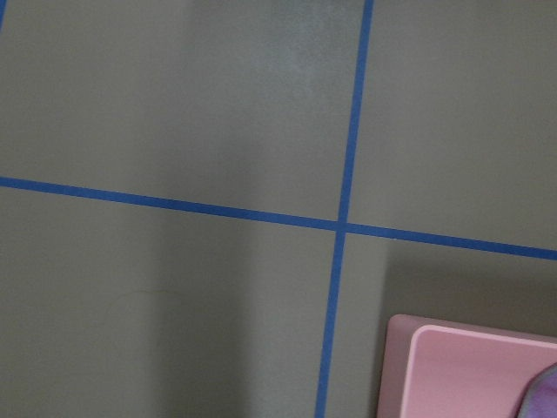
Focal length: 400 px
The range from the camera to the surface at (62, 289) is 16.3 in.
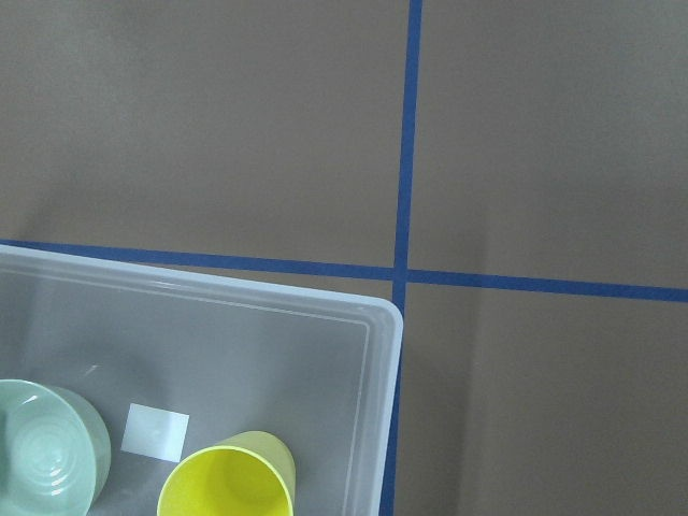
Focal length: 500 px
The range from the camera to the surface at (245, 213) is 15.0 in.
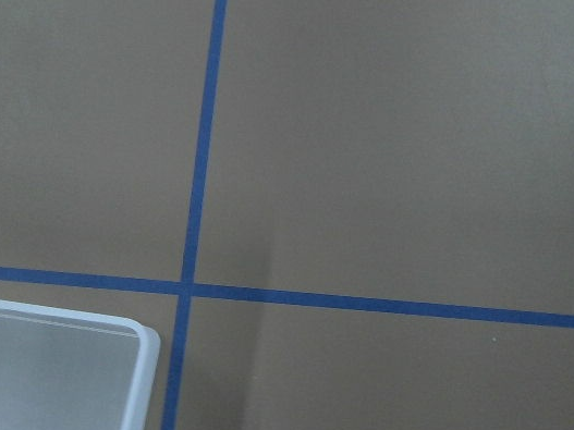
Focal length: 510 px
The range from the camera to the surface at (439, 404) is 15.0 in.
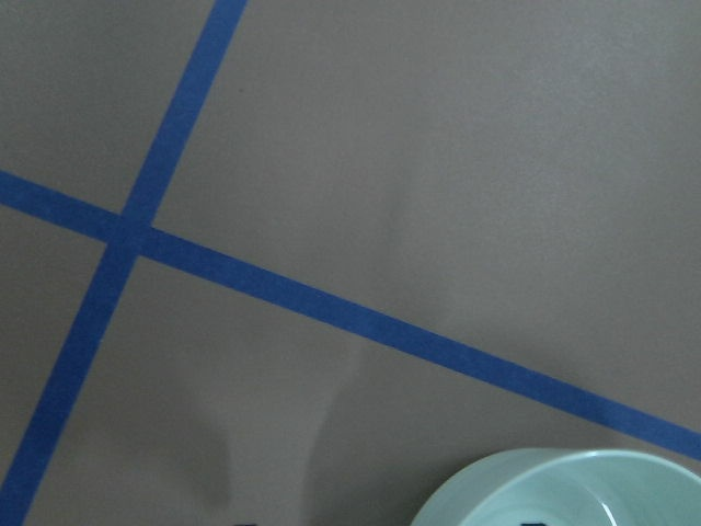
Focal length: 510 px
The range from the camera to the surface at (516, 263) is 7.4 in.
